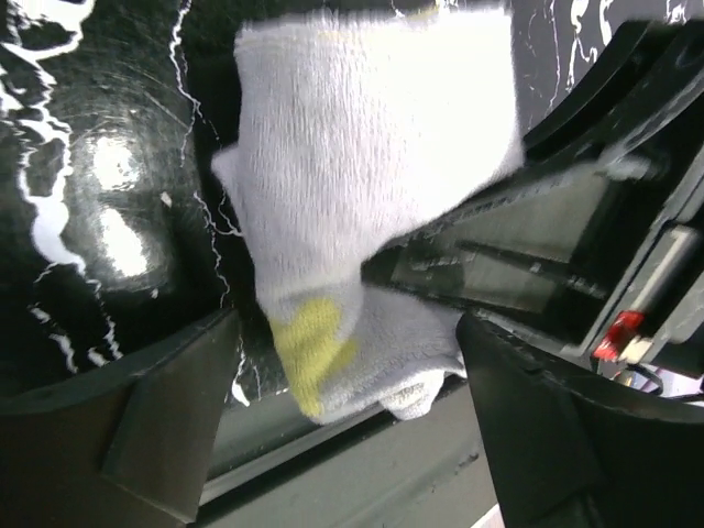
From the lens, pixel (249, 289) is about 156 mm away.
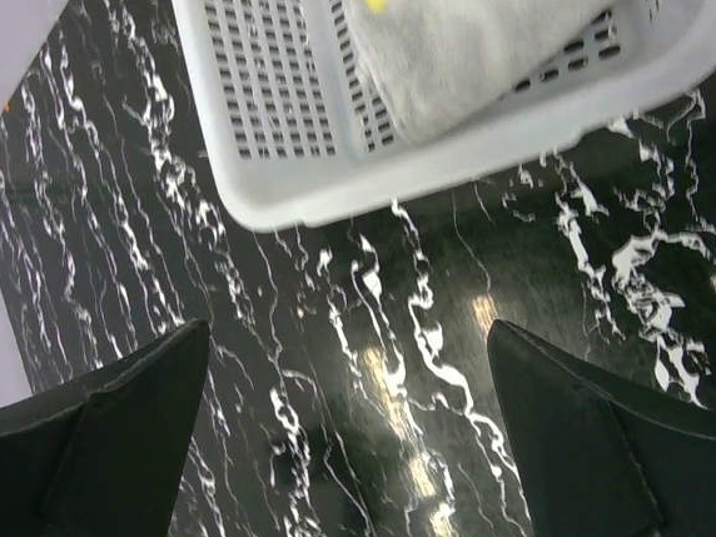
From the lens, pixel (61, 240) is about 639 mm away.
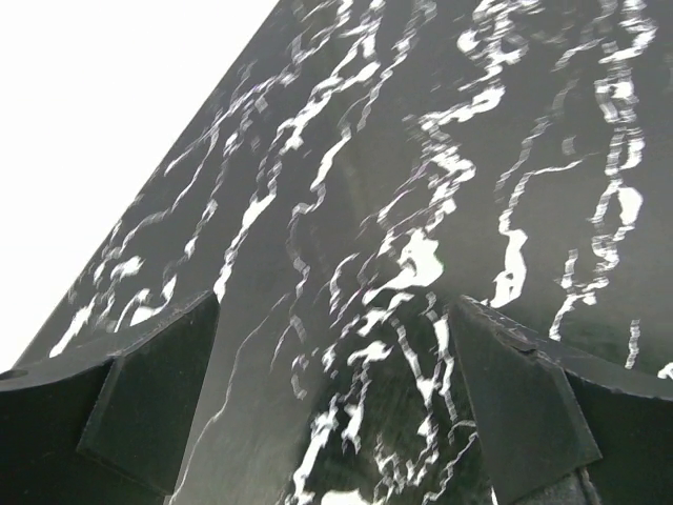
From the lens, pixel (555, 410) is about 80 mm away.
